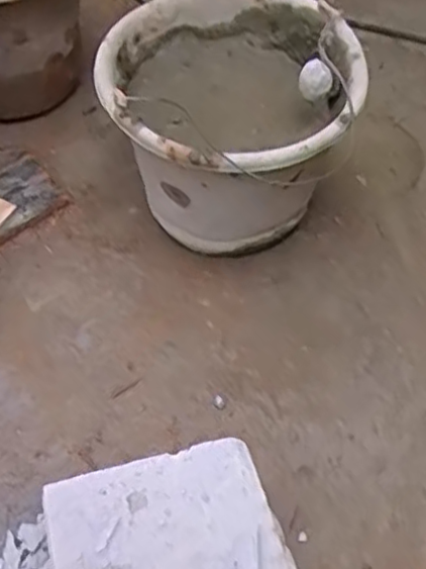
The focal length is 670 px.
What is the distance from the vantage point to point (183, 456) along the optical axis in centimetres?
55.7

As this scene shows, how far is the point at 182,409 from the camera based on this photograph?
2.293 ft

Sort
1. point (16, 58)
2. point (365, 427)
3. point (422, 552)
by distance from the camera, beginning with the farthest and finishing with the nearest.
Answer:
point (16, 58), point (365, 427), point (422, 552)

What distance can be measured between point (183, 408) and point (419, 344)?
10.69 inches

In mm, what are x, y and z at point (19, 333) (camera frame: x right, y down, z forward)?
(-229, 57, 779)

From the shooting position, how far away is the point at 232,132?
74.4 cm

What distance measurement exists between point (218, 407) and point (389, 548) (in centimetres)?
21.6

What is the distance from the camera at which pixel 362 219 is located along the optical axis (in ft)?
2.87

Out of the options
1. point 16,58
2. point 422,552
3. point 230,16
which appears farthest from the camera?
point 16,58

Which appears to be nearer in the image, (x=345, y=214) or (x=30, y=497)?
(x=30, y=497)

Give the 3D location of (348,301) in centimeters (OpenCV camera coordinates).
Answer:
(15.7, 2.1, 79.2)

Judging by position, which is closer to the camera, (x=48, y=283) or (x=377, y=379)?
(x=377, y=379)

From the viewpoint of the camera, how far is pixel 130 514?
0.53 m

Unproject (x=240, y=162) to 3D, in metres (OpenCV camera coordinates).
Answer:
(0.025, -0.113, 0.650)

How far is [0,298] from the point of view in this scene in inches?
32.14

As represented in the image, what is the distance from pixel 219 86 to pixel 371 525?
0.53 meters

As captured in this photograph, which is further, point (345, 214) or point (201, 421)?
point (345, 214)

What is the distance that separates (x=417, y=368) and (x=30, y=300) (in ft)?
1.48

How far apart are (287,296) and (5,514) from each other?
398 millimetres

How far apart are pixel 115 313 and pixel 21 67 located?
0.40 metres

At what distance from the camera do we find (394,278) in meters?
0.81

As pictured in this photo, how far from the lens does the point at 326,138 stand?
2.196 ft

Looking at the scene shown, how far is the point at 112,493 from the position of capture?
0.53 m
